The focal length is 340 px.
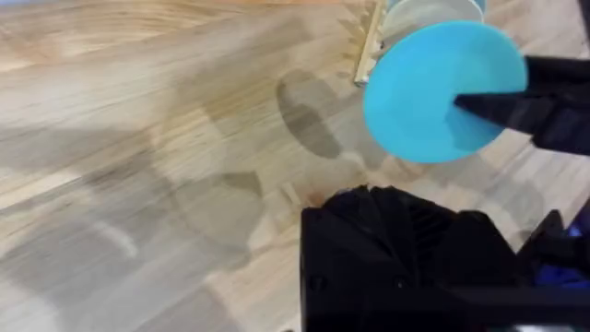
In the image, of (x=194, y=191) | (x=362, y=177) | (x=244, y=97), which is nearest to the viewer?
(x=194, y=191)

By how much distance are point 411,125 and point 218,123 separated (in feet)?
0.60

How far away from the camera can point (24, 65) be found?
255 millimetres

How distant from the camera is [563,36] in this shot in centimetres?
77.3

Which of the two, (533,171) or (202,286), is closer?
(202,286)

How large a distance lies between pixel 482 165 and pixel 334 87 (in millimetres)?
331

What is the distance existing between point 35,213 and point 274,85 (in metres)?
0.24

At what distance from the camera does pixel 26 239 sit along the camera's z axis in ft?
0.83

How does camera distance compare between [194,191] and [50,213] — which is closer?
[50,213]

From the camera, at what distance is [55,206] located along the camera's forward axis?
0.26 metres

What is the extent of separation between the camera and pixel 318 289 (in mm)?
124

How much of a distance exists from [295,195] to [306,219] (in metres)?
0.21

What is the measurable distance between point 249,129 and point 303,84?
0.09 m

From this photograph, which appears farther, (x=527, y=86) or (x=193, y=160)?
(x=193, y=160)

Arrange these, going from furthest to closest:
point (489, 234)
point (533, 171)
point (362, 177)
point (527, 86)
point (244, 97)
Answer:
point (533, 171), point (362, 177), point (244, 97), point (527, 86), point (489, 234)

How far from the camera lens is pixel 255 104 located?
14.02 inches

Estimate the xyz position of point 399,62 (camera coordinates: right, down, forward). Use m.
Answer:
(0.077, -0.077, 0.241)

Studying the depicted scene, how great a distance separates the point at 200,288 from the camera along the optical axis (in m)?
0.32

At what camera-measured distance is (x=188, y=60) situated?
1.053 ft

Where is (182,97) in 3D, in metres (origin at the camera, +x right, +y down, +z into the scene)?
(-0.103, -0.068, 0.317)

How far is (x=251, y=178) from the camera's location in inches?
13.80

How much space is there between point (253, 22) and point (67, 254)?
27.9 cm

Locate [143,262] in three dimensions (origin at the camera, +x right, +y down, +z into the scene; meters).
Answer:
(-0.131, 0.082, 0.295)
